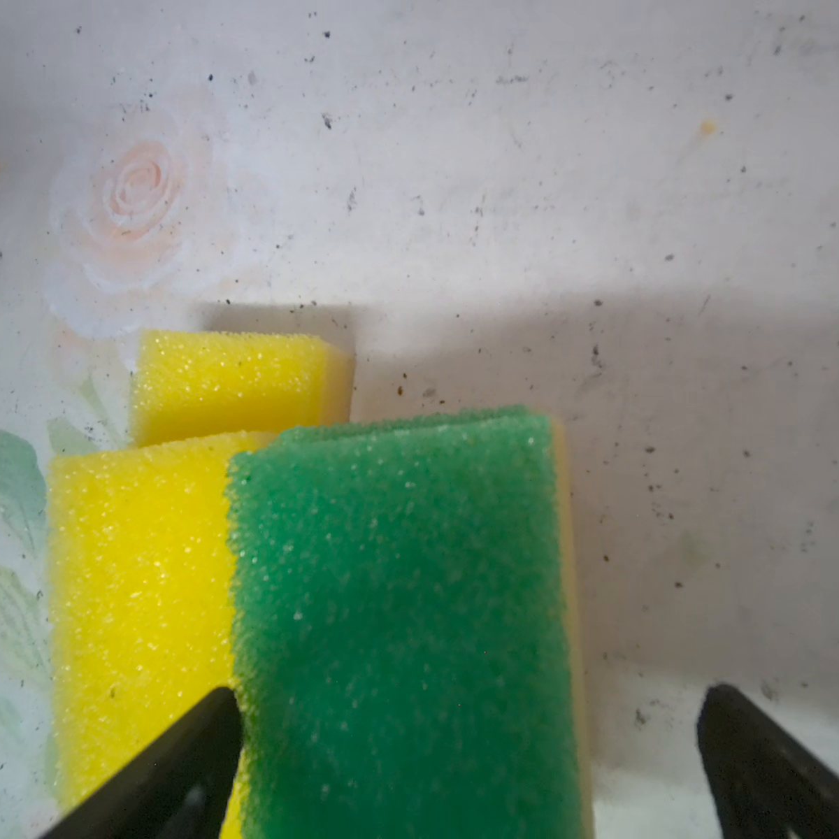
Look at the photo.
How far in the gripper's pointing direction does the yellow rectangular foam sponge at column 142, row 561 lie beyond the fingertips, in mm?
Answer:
37 mm
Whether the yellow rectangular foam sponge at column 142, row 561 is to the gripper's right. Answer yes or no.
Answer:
no
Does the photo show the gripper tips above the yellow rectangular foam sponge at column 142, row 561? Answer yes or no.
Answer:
no
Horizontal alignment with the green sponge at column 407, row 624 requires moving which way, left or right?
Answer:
left
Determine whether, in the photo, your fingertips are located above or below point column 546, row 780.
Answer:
above
